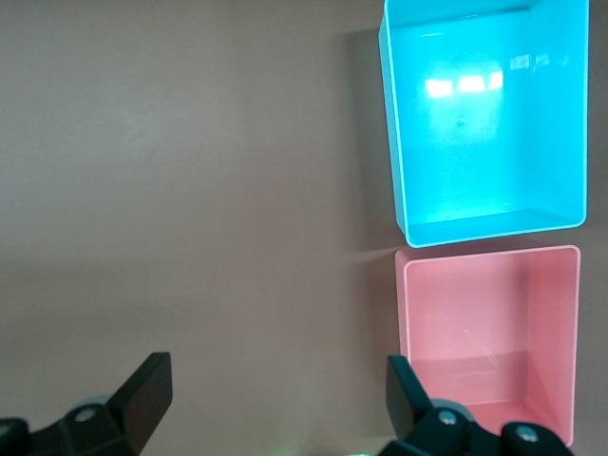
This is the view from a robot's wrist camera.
Checking the surface at (221, 404) against the surface at (573, 157), the farther from the camera turns out to be the surface at (221, 404).
Relative to the camera, the blue bin at (480, 114) sits at a depth of 22 inches.
The distance between the lens and the surface at (396, 393) is 5 inches.
